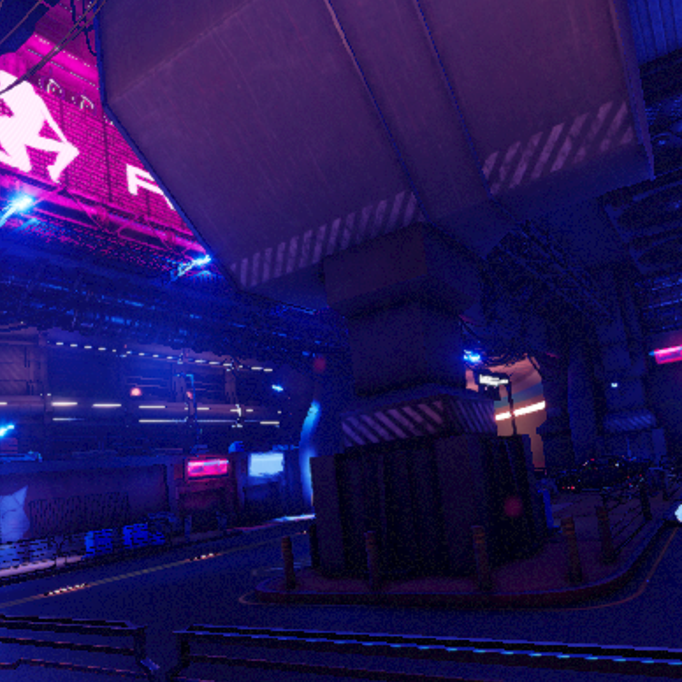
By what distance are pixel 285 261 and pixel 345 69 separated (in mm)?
4657

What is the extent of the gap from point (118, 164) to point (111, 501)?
78.0ft

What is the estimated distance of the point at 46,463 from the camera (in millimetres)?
28636

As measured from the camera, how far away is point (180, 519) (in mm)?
31987

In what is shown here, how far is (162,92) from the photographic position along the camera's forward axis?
13.2 meters

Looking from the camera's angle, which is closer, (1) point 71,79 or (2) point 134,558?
(2) point 134,558

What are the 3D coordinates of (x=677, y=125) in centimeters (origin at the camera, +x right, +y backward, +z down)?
(1047, -1752, -656)

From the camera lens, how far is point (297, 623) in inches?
356

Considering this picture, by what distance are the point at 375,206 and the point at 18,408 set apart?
29.0 meters

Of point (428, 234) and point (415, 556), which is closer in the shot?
point (415, 556)

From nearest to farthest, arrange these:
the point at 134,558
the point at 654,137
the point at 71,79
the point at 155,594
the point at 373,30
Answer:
1. the point at 373,30
2. the point at 155,594
3. the point at 654,137
4. the point at 134,558
5. the point at 71,79

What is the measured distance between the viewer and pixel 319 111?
12083 millimetres

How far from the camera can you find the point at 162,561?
21.2 meters

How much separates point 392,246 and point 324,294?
4.13m

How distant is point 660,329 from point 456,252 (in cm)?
2761

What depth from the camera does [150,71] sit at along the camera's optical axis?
13.0 metres

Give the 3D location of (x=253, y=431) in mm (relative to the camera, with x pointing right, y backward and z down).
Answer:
(-7282, -48879, 8040)

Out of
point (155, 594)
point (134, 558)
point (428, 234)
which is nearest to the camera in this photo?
point (428, 234)

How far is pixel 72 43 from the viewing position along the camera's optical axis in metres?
45.0

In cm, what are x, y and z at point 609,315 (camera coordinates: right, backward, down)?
(1545, -3133, -139)

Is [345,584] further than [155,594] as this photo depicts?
No

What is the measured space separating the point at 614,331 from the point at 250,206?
88.4 ft

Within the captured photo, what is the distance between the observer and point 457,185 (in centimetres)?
1183
